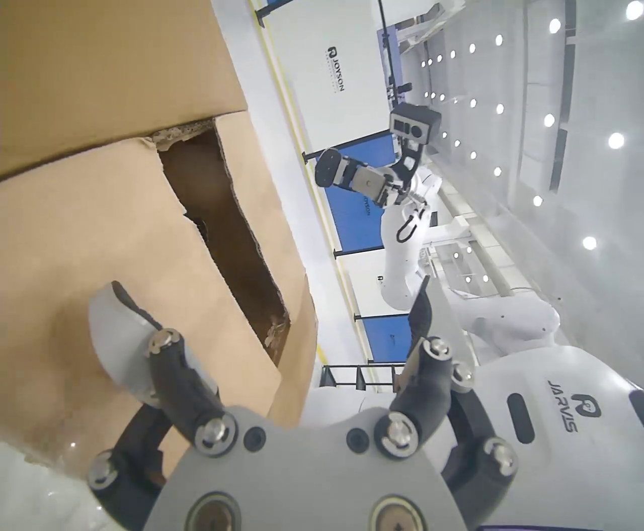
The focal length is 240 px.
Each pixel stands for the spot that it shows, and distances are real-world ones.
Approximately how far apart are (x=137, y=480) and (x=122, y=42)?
0.651 ft

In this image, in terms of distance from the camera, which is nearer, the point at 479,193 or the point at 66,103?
the point at 66,103

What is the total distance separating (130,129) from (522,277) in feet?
20.459

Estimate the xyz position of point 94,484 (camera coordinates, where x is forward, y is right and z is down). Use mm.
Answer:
(59, -59, 60)

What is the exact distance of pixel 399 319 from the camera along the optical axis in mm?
3811

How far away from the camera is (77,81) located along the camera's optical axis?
0.316ft

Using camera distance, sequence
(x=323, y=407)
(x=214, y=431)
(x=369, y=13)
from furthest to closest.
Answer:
(x=369, y=13)
(x=323, y=407)
(x=214, y=431)

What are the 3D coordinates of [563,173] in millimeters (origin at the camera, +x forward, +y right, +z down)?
(3626, 4188, -1588)

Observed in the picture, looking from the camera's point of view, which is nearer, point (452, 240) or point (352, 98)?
point (352, 98)

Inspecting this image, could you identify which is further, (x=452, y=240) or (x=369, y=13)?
(x=452, y=240)

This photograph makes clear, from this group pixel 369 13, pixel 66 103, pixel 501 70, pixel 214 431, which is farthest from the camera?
pixel 501 70

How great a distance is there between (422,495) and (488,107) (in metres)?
6.775

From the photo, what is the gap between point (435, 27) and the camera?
15.132ft

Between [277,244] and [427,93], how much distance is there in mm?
7388

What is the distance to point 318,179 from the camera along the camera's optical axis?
1.224 feet

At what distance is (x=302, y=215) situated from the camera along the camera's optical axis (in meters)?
2.693

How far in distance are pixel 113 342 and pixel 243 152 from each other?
0.661 ft

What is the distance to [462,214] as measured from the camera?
18.117ft

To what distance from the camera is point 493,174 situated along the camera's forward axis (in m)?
5.020

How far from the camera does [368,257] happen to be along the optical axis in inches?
139.98

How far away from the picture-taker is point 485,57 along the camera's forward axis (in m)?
4.312

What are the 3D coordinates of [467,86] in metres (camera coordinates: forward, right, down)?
(4.943, 3.478, -3.994)

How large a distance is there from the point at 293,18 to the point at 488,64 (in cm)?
460.0
